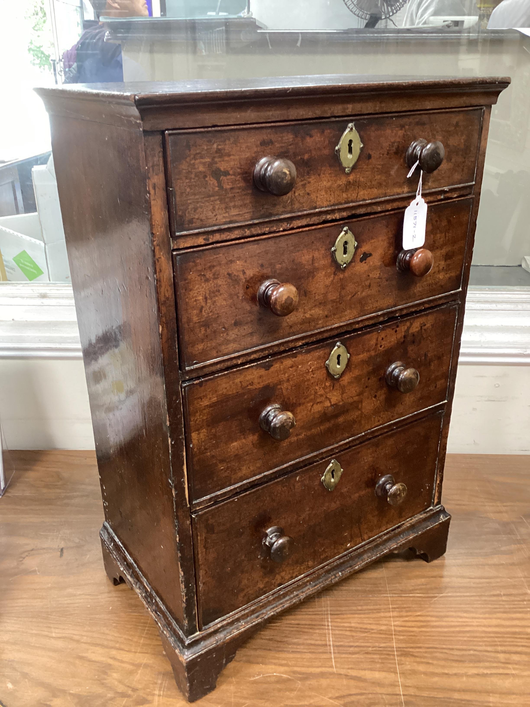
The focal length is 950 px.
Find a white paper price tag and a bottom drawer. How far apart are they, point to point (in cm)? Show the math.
White paper price tag: at (415, 225), depth: about 84.8 cm
Bottom drawer: at (309, 517), depth: about 92.1 cm
Offset in the image plane: about 28.8 cm
Depth offset = 92.1 - 84.8 = 7.3 cm
Straight-line distance = sqrt(offset in the image plane^2 + depth offset^2) = sqrt(28.8^2 + 7.3^2) = 29.7 cm
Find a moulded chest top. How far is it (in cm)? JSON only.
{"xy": [261, 99], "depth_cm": 72.3}
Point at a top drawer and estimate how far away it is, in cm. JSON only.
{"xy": [314, 163], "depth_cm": 77.2}
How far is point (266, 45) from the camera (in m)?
1.127
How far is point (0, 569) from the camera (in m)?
1.033
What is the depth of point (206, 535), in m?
0.845
